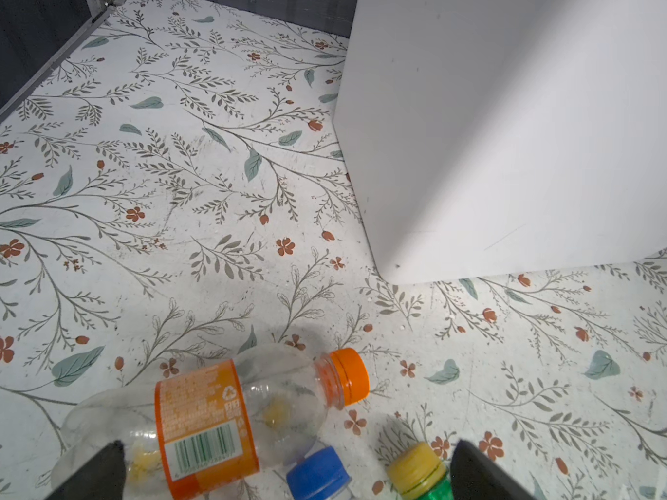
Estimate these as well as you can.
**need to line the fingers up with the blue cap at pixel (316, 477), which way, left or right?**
right

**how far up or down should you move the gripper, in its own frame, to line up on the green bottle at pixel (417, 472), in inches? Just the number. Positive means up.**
-3.4

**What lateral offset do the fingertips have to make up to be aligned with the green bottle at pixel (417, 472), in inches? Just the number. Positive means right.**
+3.0

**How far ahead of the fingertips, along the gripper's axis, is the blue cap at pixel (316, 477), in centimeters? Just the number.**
4.3

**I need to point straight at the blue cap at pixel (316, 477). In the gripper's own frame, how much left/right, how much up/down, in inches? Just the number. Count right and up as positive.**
+0.7, -2.8

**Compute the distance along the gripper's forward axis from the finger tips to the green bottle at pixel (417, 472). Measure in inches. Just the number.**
2.2

